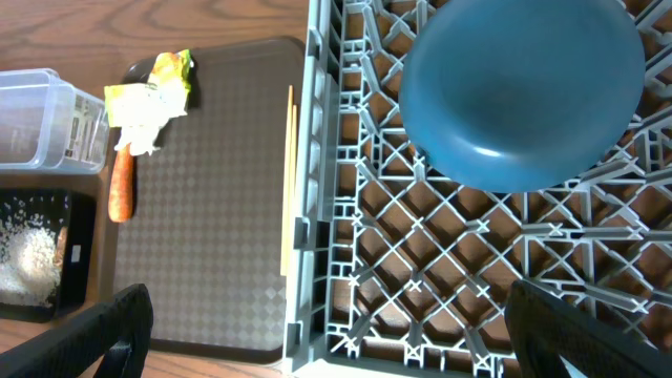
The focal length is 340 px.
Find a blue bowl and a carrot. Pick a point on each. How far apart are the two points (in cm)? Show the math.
Blue bowl: pixel (525, 89), depth ≈ 26.6 cm
Carrot: pixel (120, 189), depth ≈ 47.3 cm
Difference in the image plane ≈ 45.5 cm
Depth difference = 47.3 - 26.6 = 20.7 cm
Total distance = sqrt(difference in the image plane^2 + depth difference^2) = sqrt(45.5^2 + 20.7^2) = 50.0 cm
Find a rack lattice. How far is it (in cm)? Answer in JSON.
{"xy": [421, 261], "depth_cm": 37.0}
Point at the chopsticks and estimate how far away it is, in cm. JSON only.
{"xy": [288, 180], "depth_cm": 42.7}
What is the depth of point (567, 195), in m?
0.33
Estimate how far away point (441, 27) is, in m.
0.30
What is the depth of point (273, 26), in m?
0.47
